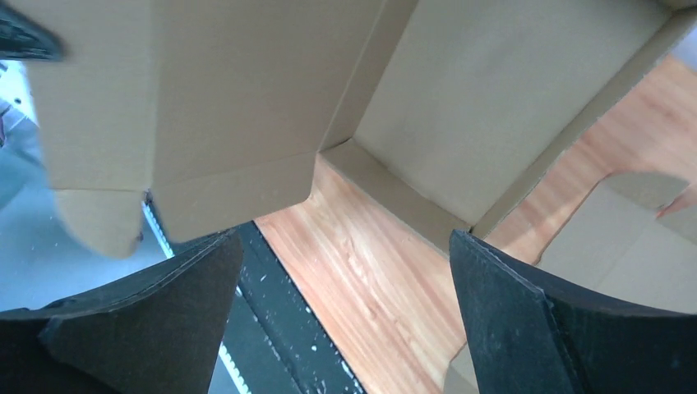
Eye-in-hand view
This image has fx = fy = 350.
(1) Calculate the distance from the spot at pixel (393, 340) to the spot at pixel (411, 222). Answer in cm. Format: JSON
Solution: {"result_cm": 13.8}
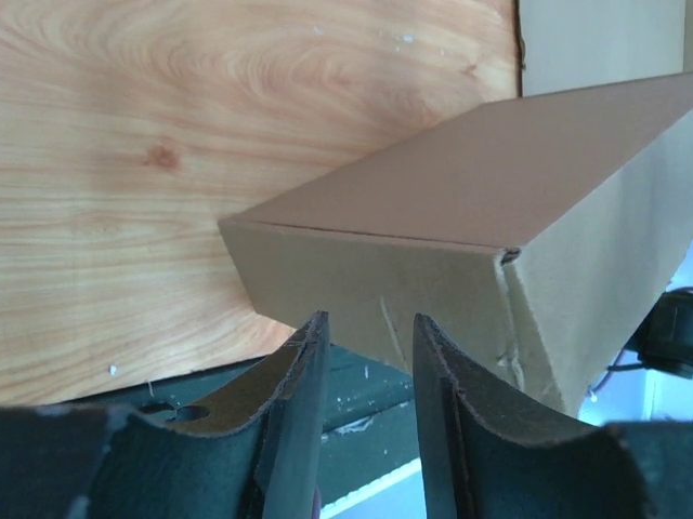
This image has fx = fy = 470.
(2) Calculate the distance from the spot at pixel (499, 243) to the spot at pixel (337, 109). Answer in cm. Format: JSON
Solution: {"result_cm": 20.3}
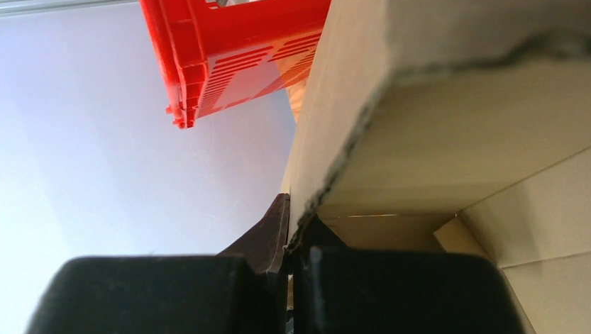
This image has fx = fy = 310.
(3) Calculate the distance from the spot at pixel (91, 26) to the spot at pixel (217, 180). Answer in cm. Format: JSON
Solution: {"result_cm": 41.7}
